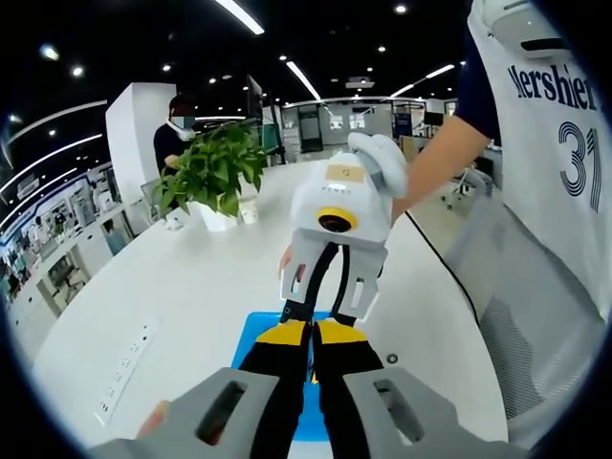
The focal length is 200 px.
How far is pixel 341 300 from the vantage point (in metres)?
0.158

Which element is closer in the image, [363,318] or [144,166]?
[363,318]

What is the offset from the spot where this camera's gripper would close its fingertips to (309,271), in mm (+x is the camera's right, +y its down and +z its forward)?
(-4, -24, 59)

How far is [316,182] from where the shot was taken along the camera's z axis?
13.2 cm

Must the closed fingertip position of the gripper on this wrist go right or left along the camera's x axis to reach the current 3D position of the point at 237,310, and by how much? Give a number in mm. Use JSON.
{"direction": "left", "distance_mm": 135}

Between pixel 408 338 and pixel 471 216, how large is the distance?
0.274m

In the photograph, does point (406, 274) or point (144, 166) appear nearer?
point (406, 274)

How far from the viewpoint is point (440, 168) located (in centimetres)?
22.5

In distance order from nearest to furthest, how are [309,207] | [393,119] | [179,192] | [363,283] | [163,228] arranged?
[309,207] < [363,283] < [179,192] < [163,228] < [393,119]

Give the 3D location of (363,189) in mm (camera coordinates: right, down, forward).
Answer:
(34, -26, 123)

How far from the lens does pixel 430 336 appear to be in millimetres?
231

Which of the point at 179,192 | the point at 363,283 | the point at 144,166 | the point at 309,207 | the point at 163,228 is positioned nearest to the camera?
the point at 309,207

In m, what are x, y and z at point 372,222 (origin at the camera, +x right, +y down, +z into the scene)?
(0.044, -0.006, 0.136)

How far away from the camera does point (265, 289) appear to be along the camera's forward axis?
0.381m

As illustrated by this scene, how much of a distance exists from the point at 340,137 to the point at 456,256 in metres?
5.870

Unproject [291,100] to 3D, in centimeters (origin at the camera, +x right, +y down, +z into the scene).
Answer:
(-53.4, -382.9, 503.1)

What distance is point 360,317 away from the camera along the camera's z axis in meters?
0.150

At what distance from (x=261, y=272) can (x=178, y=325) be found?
0.219 metres

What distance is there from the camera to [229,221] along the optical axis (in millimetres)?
650

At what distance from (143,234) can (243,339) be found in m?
0.906

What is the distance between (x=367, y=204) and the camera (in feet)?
0.408

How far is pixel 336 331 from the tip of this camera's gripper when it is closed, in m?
0.022

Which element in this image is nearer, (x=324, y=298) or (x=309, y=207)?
(x=309, y=207)

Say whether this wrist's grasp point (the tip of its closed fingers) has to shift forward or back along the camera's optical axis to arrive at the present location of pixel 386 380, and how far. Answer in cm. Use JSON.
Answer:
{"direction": "back", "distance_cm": 6.6}

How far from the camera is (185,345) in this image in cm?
25.9

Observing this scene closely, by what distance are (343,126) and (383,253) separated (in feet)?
19.912

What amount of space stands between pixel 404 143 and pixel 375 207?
5.394 metres
